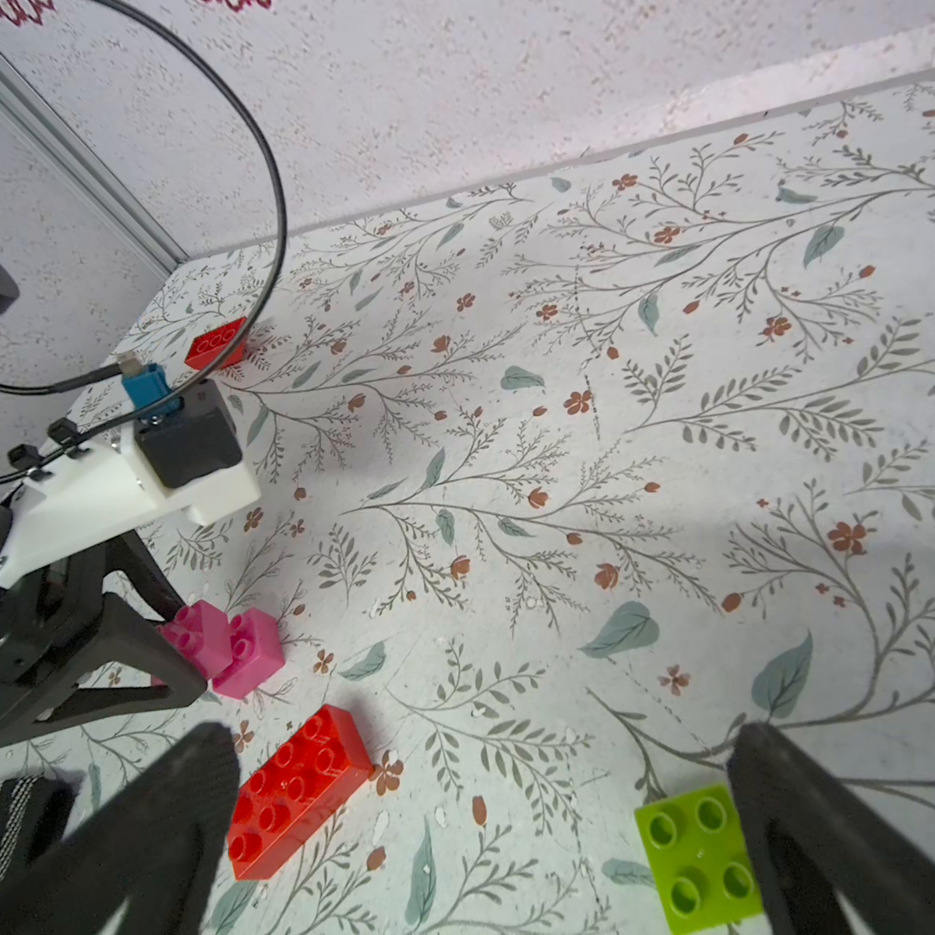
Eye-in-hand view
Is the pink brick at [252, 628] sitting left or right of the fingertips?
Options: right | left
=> left
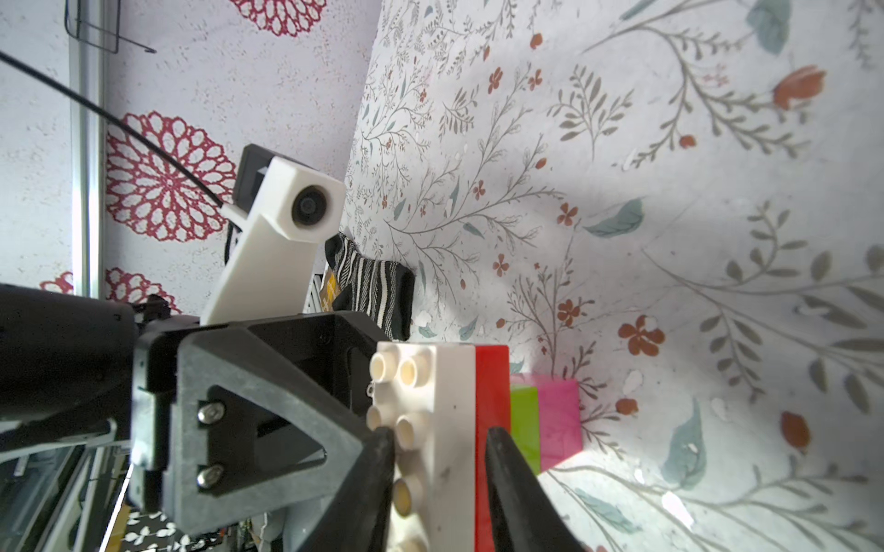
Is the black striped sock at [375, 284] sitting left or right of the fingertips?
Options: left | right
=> left
